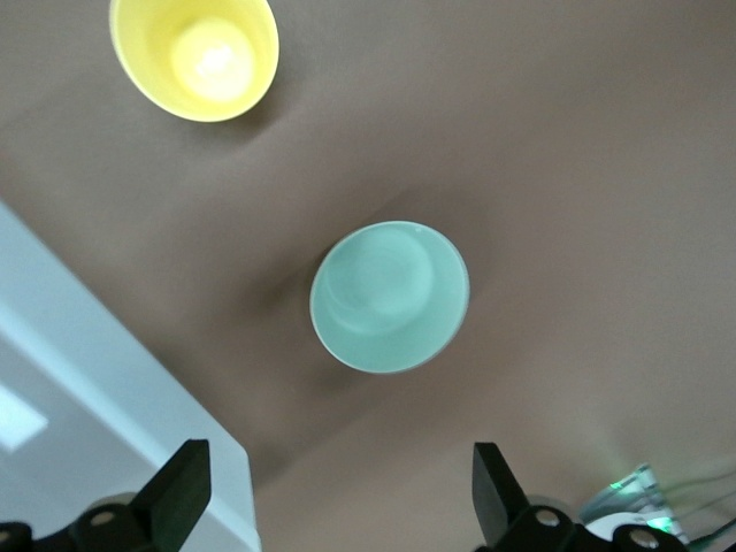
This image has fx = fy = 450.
The mint-green bowl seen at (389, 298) is at a depth of 36.9 cm.
The cup seen at (202, 58) is at a depth of 28.1 cm.
The lateral correction needed for the mint-green bowl is to the right.
Horizontally, the cup seen at (202, 58) is offset from the gripper to the left.
